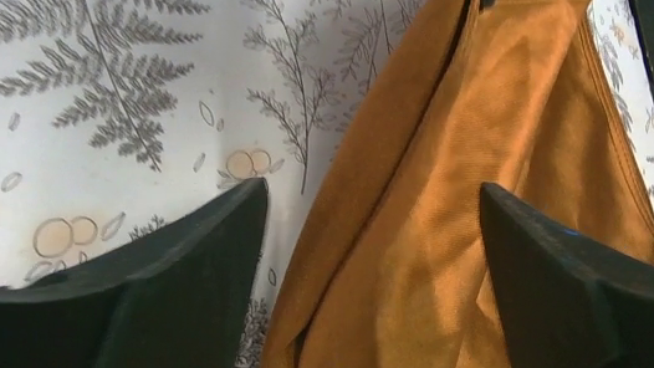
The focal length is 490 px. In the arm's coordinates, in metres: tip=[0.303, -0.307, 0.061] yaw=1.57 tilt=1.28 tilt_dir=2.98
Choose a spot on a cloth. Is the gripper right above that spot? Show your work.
Cloth: at (387, 337)
Going straight down, the gripper lands at: (371, 192)
Gap right in the image ≈ 0.022 m
Gap up in the image ≈ -0.042 m
Image right, in the arm's axes = (cos(yaw), sin(yaw)) = (cos(1.57), sin(1.57)) = (0.001, 1.000)
Image up, in the arm's axes = (-sin(yaw), cos(yaw)) = (-1.000, 0.001)
Move = gap right * image right + gap up * image up = 0.022 * (0.001, 1.000) + (-0.042) * (-1.000, 0.001) = (0.042, 0.022) m
Goal = tip + move = (0.303, -0.307) + (0.042, 0.022) = (0.345, -0.285) m
Distance to move = sqrt(0.042^2 + 0.022^2) = 0.047 m
Lined up (within 0.02 m)? 0.047 >= 0.02, so no
